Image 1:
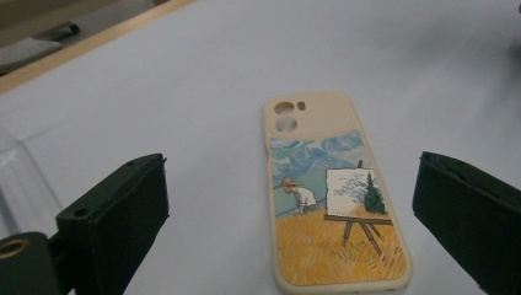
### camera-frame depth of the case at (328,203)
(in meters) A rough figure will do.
About 0.18 metres

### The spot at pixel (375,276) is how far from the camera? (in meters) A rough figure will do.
About 0.15 metres

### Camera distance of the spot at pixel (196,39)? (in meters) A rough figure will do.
About 0.36 metres

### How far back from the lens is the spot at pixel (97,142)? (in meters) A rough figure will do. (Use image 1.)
About 0.25 metres

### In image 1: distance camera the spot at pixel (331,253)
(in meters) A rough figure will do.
About 0.16 metres

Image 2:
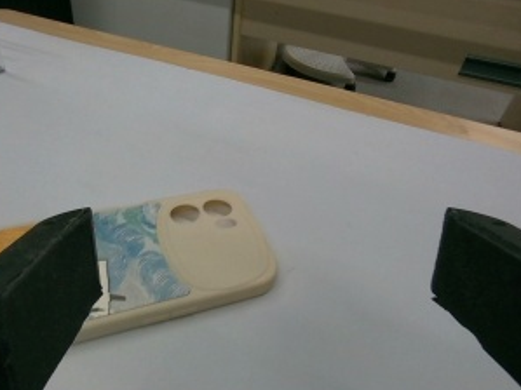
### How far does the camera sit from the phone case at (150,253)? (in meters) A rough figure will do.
About 0.20 metres

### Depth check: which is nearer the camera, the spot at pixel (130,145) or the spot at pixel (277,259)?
The spot at pixel (277,259)

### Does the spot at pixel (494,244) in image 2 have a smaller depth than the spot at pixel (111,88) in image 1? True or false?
True

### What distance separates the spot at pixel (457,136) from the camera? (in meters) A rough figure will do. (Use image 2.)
About 0.41 metres

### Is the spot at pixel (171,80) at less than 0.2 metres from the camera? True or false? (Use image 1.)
False

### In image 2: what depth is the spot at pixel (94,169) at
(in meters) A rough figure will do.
About 0.27 metres

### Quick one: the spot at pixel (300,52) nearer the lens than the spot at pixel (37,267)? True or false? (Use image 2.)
False

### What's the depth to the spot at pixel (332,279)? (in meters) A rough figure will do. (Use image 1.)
About 0.15 metres

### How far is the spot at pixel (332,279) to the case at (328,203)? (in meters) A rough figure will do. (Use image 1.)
About 0.05 metres

